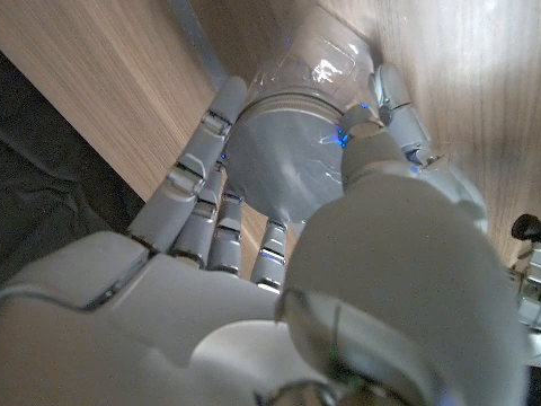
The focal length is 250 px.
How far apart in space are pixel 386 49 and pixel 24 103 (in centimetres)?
39.7

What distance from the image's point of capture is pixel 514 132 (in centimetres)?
23.4

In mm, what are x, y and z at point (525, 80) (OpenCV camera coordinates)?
(185, -82, 209)

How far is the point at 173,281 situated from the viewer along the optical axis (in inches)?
2.38

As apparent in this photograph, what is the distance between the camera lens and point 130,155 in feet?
0.944

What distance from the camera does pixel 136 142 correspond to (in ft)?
0.905

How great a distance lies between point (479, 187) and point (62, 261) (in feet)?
1.109

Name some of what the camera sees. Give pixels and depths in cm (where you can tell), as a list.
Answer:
- jar (329,61)
- grey lid (290,152): 12.6 cm

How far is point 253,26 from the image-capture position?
20.6 cm

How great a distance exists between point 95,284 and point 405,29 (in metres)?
0.240

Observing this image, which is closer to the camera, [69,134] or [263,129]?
[263,129]

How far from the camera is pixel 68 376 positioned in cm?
4.1

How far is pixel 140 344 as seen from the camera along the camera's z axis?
0.159 feet

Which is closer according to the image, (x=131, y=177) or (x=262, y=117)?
(x=262, y=117)

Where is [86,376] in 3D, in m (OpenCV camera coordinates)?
(-0.034, 0.029, 0.042)

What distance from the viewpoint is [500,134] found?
0.237 metres

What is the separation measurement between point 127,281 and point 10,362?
0.077 feet

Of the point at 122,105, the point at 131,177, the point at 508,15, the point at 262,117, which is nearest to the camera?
the point at 262,117
